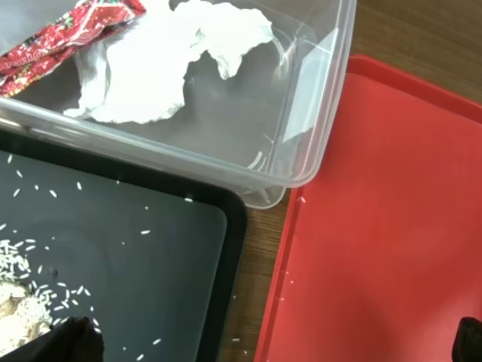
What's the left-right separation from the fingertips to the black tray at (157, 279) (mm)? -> left 99
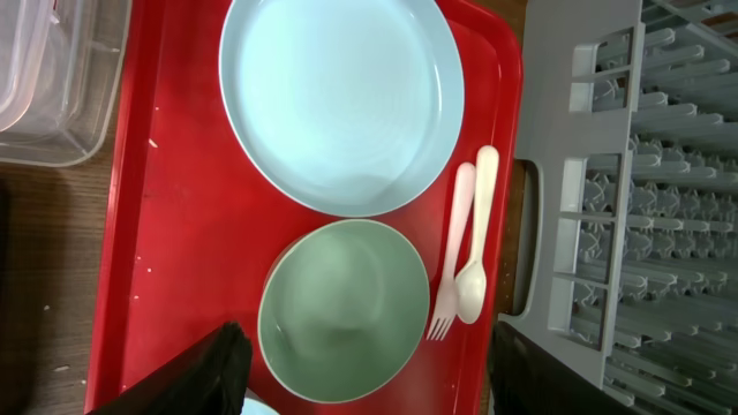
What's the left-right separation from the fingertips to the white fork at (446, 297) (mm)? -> right 66
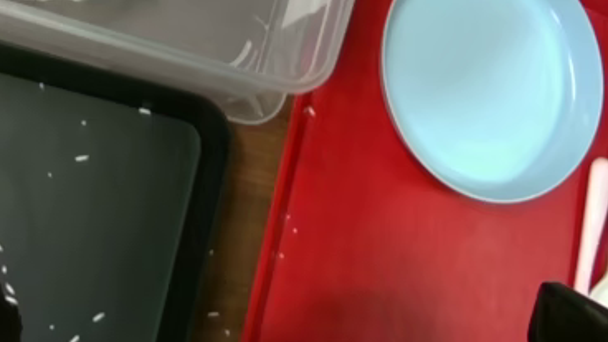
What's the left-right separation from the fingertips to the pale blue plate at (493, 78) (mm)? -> right 158
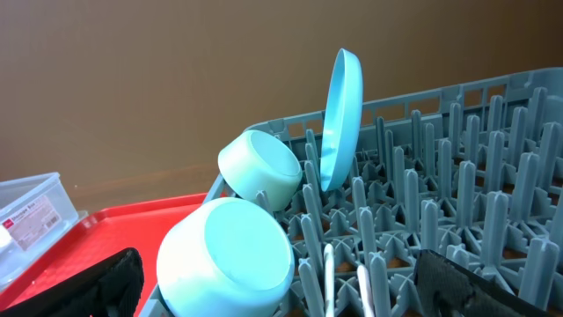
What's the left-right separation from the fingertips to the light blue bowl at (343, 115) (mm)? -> right 64
